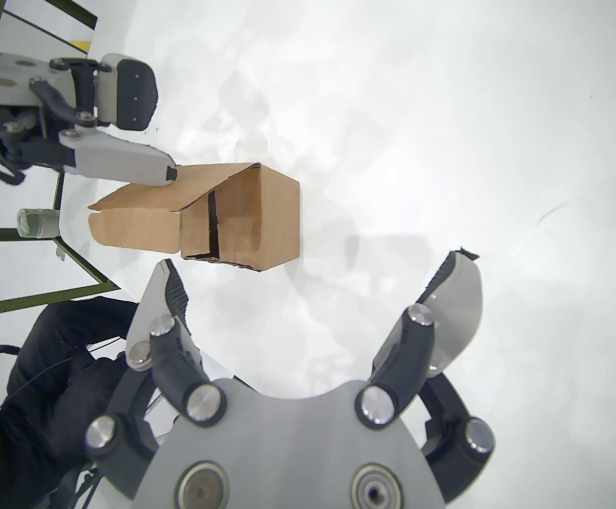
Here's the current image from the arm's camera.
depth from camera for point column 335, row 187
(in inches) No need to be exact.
9 in.

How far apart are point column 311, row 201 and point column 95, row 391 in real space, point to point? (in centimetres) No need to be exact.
77 cm.

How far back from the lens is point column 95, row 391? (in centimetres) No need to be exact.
58 cm.

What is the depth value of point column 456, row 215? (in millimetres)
189 mm.

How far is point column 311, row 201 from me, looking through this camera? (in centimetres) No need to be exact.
24 cm.

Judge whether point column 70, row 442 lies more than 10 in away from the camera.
Yes.

